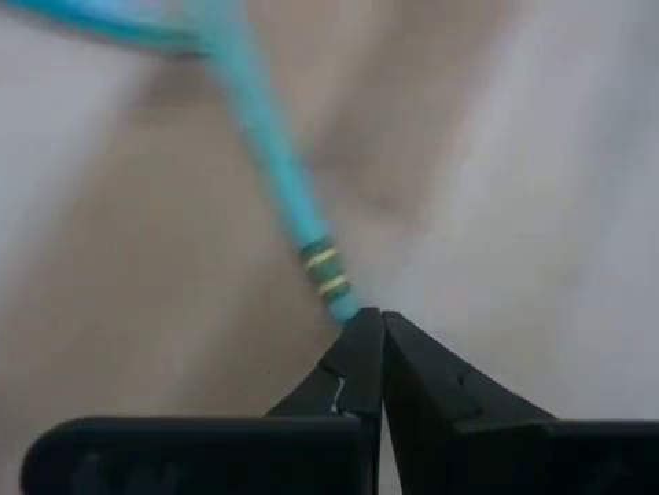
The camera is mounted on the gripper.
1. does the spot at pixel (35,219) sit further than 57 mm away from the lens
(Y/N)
Y
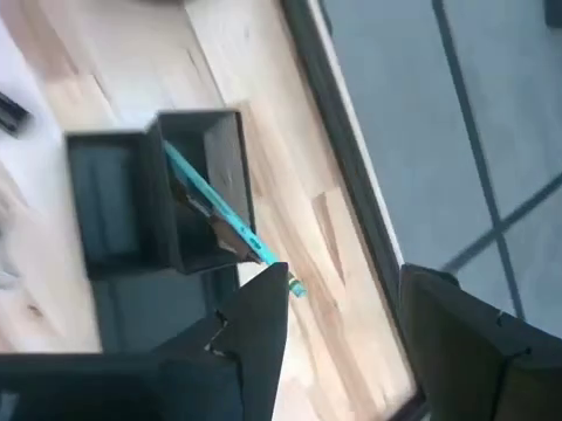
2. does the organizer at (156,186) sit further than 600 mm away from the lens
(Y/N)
N
